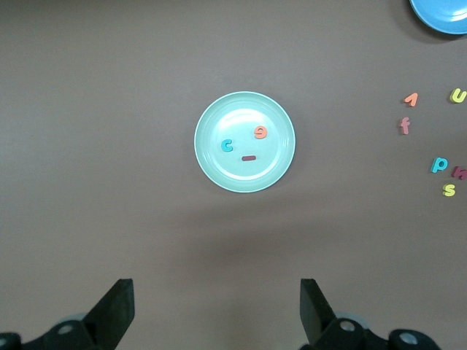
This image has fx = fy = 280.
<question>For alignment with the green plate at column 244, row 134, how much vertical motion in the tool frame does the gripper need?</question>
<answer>Up by 114 mm.</answer>
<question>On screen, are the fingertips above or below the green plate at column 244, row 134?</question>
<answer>Below.</answer>
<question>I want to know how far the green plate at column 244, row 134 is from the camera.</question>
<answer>571 mm.</answer>
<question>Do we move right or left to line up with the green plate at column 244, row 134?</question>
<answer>Right.</answer>
